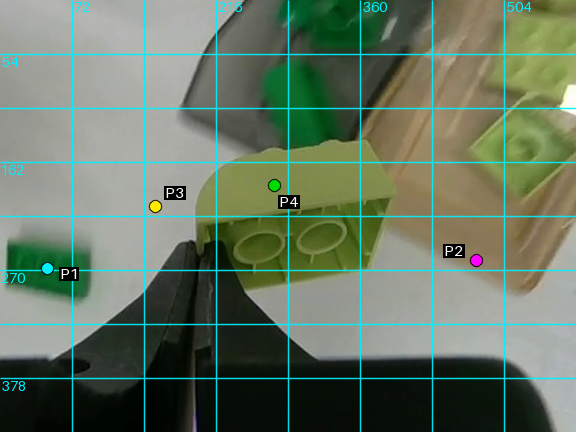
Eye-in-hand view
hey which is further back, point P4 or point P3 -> Point P3.
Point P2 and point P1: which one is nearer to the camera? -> Point P2.
